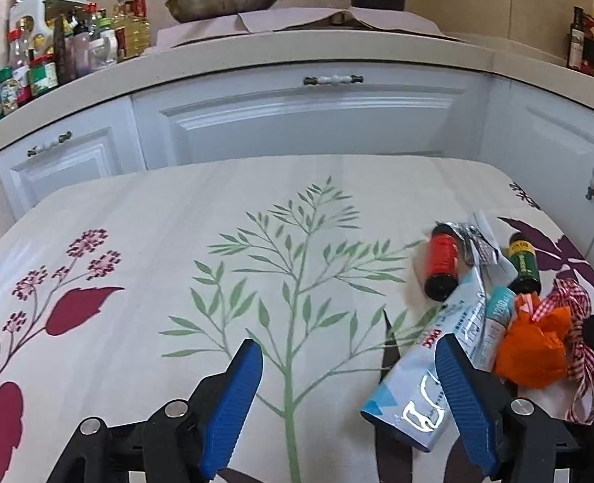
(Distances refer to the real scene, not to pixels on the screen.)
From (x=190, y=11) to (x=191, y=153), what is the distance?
1.288 feet

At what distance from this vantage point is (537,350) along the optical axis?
0.119 metres

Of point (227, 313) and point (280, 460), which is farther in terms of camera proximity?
point (227, 313)

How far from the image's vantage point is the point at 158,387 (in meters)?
0.160

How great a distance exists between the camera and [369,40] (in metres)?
0.524

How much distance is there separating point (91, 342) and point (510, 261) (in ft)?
1.035

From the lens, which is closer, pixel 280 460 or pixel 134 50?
pixel 280 460

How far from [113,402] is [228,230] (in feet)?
0.585

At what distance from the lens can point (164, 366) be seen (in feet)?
0.566

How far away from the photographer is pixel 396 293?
0.679ft

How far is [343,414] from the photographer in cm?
14.2

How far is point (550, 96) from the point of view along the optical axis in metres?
0.461

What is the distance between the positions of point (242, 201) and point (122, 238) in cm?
13.5

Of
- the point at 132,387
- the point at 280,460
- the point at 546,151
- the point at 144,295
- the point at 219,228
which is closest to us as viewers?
the point at 280,460

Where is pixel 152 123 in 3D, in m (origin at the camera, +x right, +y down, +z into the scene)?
(-0.289, -0.230, 0.554)

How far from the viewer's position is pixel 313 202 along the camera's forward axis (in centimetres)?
31.7

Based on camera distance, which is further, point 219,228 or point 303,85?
point 303,85

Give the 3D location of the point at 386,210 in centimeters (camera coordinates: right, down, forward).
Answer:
(8.5, -3.0, 29.7)

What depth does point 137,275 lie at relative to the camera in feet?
0.809

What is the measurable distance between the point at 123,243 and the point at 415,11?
127.2 centimetres

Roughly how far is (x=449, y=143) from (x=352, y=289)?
66.3cm

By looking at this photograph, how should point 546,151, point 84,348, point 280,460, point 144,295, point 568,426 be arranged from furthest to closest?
1. point 546,151
2. point 144,295
3. point 84,348
4. point 280,460
5. point 568,426

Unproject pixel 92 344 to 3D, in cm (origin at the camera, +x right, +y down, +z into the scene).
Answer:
(-15.0, 6.9, 18.8)
